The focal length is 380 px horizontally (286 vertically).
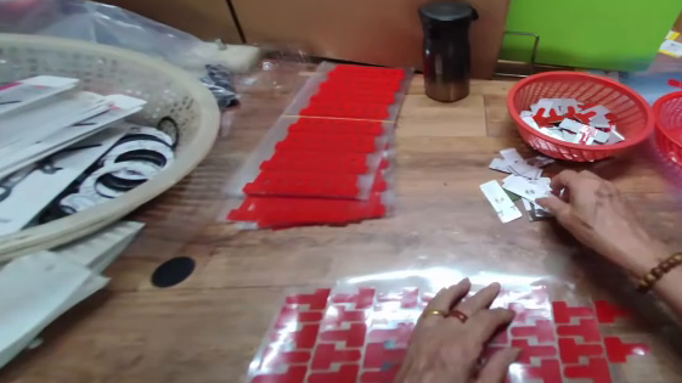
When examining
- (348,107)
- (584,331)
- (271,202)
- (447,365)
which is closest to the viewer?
(447,365)

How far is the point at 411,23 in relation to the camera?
52.1 centimetres

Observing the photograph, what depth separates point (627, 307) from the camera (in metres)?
0.34

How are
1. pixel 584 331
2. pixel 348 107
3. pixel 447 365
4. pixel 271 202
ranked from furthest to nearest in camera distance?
1. pixel 348 107
2. pixel 271 202
3. pixel 584 331
4. pixel 447 365

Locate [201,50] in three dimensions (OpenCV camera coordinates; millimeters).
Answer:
(-225, -299, 671)

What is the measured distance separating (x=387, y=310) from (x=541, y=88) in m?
0.39

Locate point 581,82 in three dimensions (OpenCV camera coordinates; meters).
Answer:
(0.330, -0.189, 0.455)

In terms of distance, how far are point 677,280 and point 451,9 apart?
0.43 metres

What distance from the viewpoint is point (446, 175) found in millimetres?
477

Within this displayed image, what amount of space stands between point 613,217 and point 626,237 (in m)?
0.02

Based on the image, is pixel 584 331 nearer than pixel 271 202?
Yes

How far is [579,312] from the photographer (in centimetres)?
35.4

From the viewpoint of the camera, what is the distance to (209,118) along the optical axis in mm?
492

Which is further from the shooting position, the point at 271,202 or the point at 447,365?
the point at 271,202

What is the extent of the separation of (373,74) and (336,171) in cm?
24.5

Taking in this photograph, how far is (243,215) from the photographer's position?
0.50m

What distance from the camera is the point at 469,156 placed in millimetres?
484

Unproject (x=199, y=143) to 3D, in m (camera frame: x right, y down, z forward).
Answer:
(-0.140, -0.070, 0.467)

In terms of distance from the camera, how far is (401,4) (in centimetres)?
48.7

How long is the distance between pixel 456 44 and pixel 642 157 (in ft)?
1.08

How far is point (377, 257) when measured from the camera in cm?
43.7

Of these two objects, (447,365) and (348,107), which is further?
(348,107)

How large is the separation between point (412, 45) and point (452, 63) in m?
0.11
